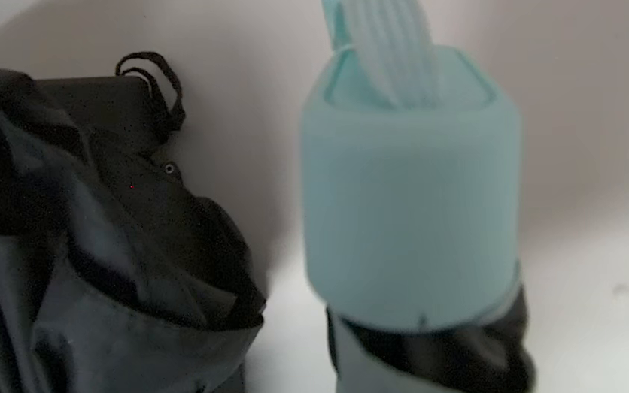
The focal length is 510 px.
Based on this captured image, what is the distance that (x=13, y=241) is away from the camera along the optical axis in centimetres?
12.0

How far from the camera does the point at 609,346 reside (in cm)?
13.5

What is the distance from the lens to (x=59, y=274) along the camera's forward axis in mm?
120

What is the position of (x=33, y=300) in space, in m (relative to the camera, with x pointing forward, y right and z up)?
(0.123, -0.057, -0.020)

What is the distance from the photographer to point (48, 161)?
0.12 m

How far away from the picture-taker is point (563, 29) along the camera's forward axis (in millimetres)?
126

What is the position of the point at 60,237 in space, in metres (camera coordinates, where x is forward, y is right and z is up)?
(0.121, -0.052, -0.007)

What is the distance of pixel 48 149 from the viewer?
11.7 cm

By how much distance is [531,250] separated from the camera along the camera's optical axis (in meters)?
0.14

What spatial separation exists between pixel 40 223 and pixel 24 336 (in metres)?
0.02

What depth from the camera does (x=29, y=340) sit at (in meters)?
0.12

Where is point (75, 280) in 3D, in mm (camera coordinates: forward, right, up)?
(119, -48, -16)

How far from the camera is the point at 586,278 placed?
13.5 centimetres

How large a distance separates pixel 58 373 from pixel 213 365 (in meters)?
0.03
